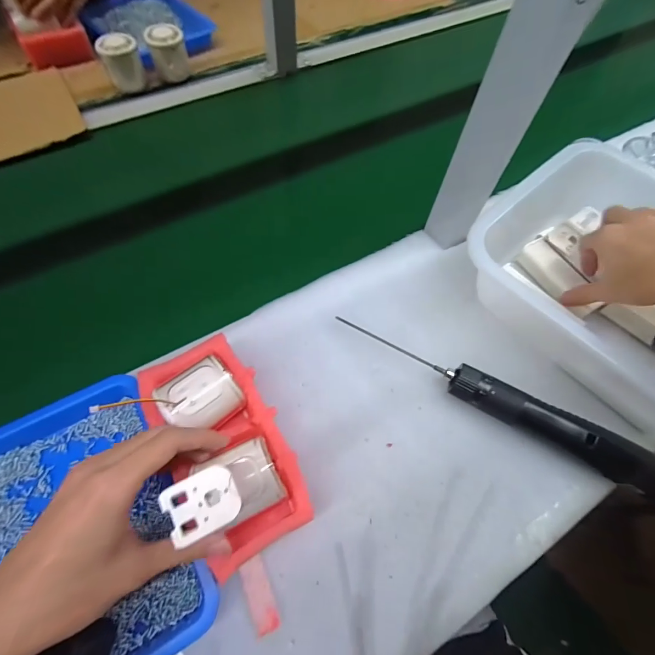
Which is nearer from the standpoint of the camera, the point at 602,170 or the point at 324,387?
the point at 324,387

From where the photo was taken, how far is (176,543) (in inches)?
6.39

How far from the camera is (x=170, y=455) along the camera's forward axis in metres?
0.23

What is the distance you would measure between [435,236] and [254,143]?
19.39 inches

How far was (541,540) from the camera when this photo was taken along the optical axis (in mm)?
314

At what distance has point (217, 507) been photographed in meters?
0.17

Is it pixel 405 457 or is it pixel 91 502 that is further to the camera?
pixel 405 457

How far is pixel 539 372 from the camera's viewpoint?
37.6cm

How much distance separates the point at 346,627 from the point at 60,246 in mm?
606

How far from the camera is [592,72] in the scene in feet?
6.64

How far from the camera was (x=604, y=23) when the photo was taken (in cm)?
164.4

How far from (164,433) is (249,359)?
139 mm

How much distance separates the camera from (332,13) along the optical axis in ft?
2.38

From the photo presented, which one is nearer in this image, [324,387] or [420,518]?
[420,518]

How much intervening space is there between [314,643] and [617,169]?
0.56 metres

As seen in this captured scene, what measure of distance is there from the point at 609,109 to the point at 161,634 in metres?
2.88

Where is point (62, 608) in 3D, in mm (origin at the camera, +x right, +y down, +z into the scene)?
(-137, 146, 188)

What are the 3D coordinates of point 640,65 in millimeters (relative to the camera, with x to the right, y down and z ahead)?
(1561, -1309, 1811)

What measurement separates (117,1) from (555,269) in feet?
2.88

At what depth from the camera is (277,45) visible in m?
0.59

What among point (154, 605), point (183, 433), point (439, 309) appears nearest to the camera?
point (183, 433)

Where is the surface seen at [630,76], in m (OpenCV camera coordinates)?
(1.568, -1.298, 1.878)

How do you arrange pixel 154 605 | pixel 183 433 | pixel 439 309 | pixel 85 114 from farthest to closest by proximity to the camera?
pixel 85 114 → pixel 439 309 → pixel 154 605 → pixel 183 433
